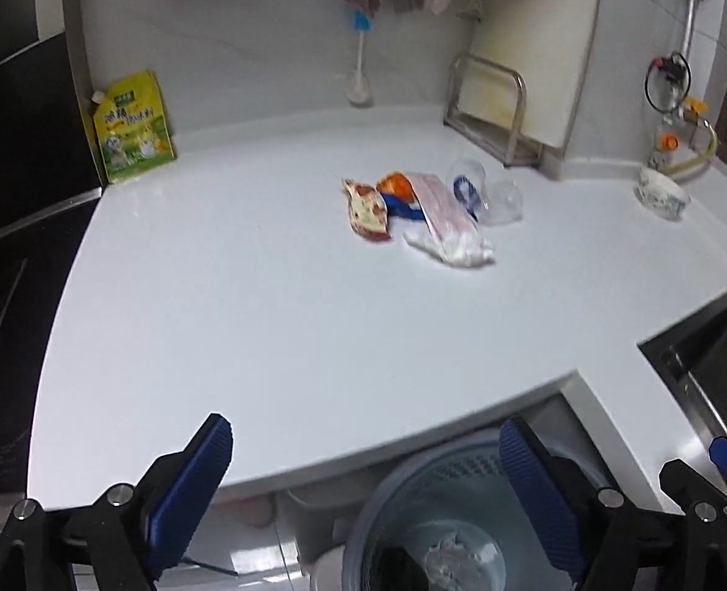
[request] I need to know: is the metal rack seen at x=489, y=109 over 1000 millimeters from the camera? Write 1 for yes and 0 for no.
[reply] 0
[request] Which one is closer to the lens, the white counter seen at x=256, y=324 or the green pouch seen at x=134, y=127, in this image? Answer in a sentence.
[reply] The white counter is the nearer one.
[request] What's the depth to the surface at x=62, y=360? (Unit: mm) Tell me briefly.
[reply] Estimated at 270 millimeters.
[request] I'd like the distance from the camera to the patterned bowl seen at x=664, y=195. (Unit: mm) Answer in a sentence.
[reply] Its depth is about 493 millimeters.
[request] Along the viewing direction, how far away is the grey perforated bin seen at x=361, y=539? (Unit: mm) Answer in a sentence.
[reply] Its depth is about 251 millimeters.
